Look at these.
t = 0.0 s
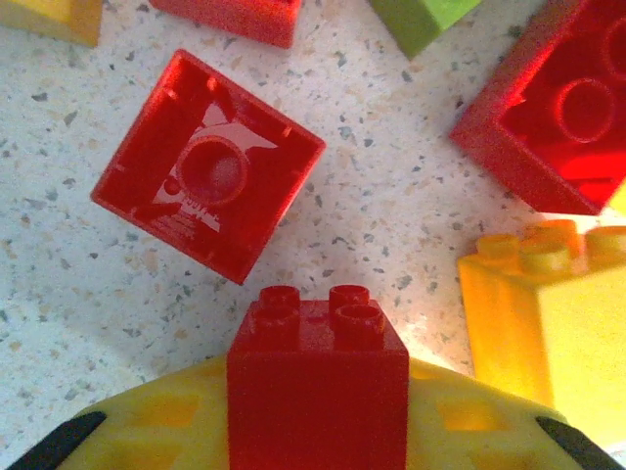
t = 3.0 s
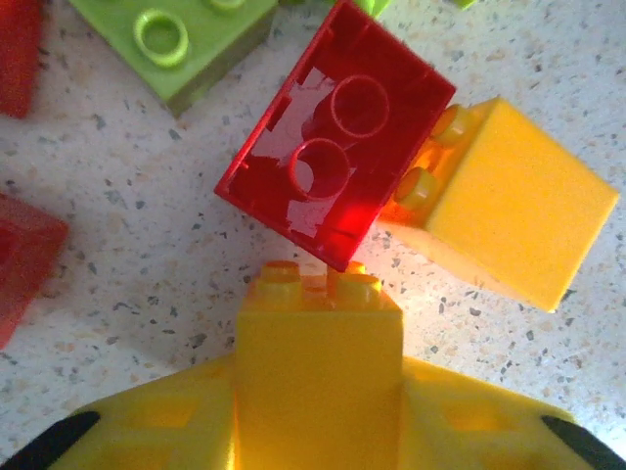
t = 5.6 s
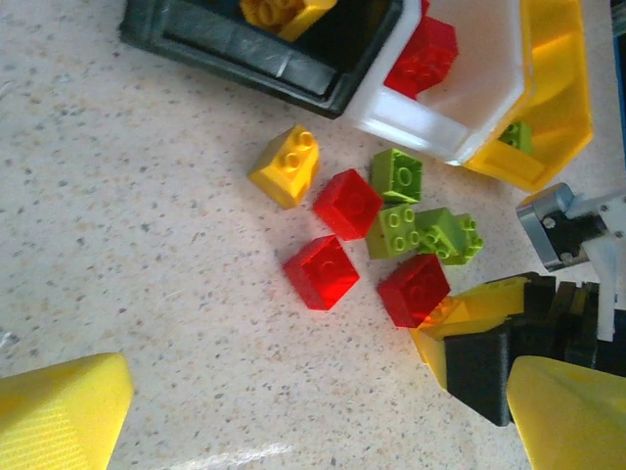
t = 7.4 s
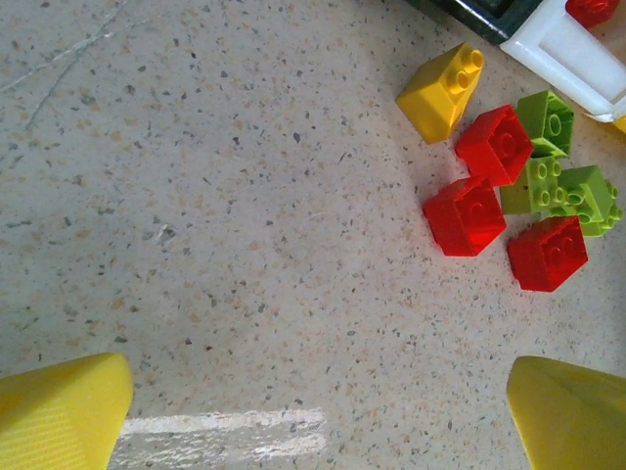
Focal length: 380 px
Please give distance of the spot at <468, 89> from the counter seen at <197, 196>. It comes to 141 mm.
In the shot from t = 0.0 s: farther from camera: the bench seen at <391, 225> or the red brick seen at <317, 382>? It would be the bench.
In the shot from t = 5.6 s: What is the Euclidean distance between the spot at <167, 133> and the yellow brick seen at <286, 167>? Just about 63 mm.
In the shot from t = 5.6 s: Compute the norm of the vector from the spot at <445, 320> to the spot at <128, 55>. The distance is about 262 mm.
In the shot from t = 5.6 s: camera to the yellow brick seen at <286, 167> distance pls I'd say 198 mm.
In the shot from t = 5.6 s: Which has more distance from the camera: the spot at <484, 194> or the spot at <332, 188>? The spot at <484, 194> is further.
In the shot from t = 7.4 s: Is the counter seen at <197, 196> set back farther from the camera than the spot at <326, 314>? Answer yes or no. No.
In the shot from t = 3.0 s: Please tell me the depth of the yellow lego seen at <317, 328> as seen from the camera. Approximately 73 mm.
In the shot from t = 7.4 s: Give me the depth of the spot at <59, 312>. Roughly 122 mm from the viewpoint.
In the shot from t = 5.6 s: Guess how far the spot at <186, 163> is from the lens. About 198 mm from the camera.
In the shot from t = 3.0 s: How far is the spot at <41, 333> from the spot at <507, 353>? Best guess: 132 mm.
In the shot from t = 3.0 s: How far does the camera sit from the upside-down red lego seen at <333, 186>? I'd estimate 84 mm.
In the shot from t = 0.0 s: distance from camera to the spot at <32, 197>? Estimated at 88 mm.
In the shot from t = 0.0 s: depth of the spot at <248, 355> I'd say 63 mm.
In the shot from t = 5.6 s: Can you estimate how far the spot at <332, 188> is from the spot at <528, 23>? It comes to 194 mm.
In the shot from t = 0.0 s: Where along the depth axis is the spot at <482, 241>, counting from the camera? Maybe 96 mm.
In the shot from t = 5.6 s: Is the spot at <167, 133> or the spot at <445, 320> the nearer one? That would be the spot at <167, 133>.
